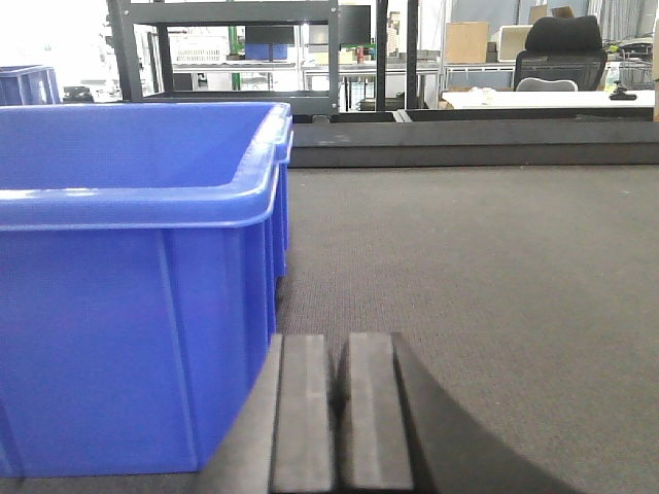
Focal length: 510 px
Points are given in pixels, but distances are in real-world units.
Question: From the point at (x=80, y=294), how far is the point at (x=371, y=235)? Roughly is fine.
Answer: 45 centimetres

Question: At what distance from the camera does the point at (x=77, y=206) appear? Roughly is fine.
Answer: 22 centimetres

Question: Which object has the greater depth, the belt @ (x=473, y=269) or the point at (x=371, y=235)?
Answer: the point at (x=371, y=235)

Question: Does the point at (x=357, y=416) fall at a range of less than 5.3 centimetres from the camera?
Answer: no

